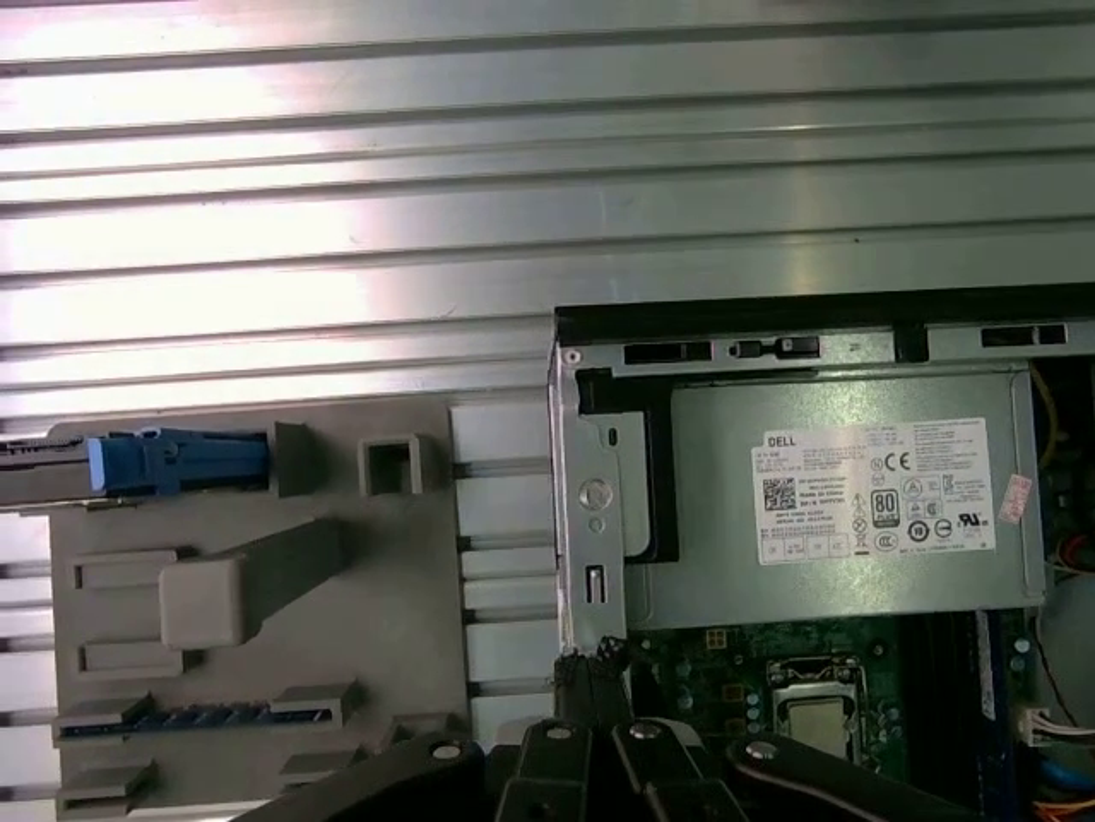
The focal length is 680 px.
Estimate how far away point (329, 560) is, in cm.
34.4
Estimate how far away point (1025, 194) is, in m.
0.377
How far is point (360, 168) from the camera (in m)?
0.372
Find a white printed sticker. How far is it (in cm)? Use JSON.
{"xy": [852, 488], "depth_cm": 21.5}
